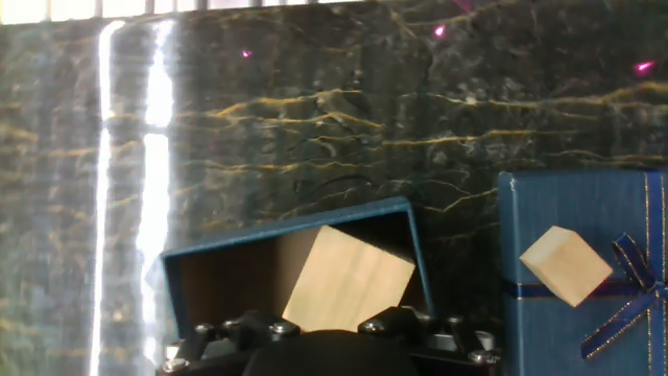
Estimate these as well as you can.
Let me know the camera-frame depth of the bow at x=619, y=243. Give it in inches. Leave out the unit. 10.9
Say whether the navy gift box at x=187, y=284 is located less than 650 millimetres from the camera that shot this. yes
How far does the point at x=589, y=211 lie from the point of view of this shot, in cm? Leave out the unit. 27.9
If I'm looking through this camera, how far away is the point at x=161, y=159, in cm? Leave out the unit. 34.0
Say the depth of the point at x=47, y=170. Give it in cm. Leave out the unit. 34.9
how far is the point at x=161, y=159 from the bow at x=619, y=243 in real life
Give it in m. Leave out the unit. 0.303
